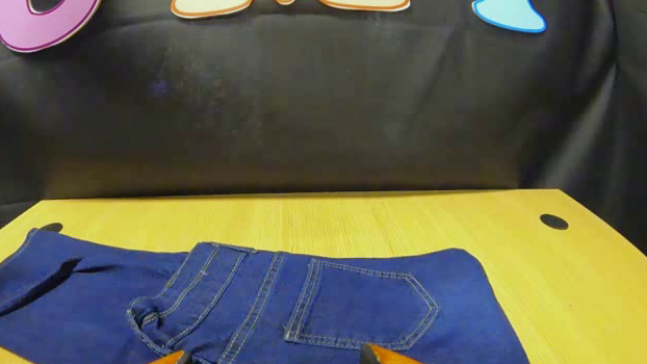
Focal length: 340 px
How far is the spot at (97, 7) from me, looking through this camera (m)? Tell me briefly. Roughly 0.369 m.
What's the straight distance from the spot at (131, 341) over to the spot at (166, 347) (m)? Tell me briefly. About 0.044 m apart.
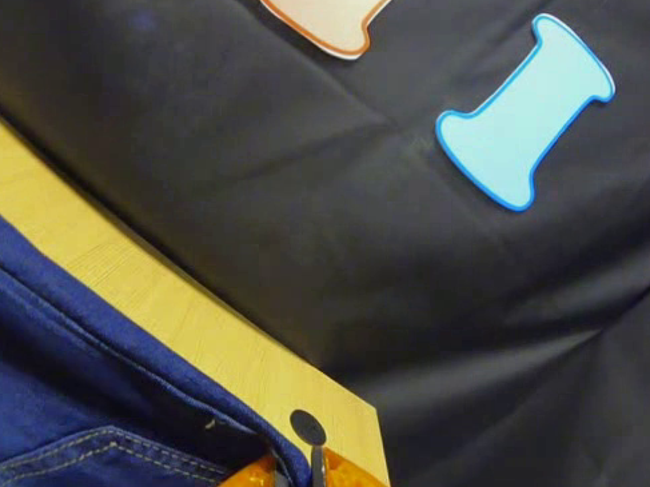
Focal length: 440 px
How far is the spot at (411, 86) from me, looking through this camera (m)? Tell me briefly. Roughly 0.474 m.
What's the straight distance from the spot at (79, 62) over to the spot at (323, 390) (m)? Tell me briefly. About 0.588 m apart.
